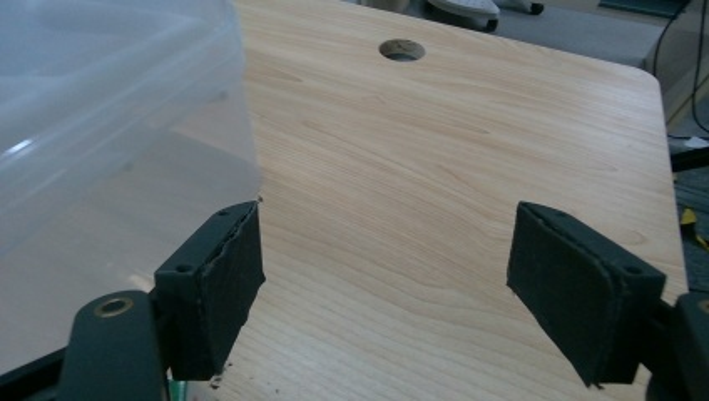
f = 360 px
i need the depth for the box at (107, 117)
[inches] Looks like 5.2 inches.
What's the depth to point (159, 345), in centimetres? About 5.7 centimetres.
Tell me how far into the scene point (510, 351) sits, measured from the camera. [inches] Somewhere near 7.3 inches.
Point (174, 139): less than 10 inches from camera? Yes
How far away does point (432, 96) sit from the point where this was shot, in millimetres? Close to 334 millimetres.
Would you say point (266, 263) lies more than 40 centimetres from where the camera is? No
